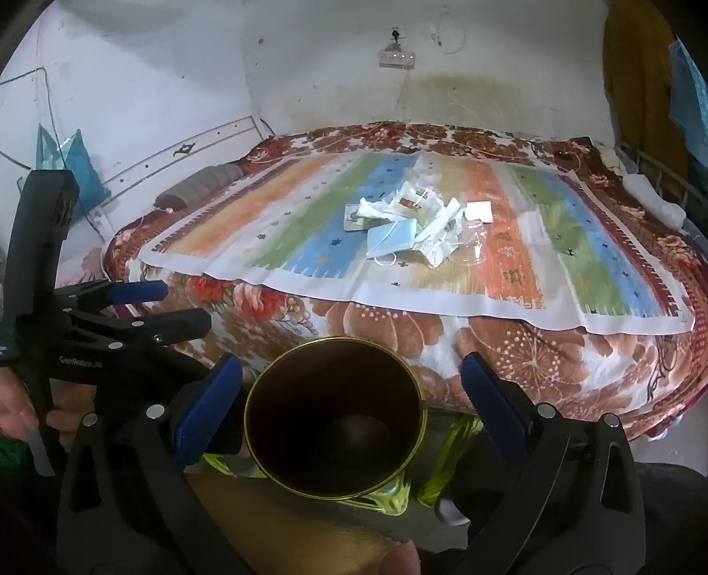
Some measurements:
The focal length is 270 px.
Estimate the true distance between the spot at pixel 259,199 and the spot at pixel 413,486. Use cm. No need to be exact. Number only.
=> 98
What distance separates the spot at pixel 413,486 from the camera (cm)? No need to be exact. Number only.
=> 58
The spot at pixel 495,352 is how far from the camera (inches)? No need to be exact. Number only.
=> 13
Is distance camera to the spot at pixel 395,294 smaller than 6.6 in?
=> No.
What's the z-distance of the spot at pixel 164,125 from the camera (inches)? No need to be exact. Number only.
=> 37
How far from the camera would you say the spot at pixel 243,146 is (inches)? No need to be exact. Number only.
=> 55
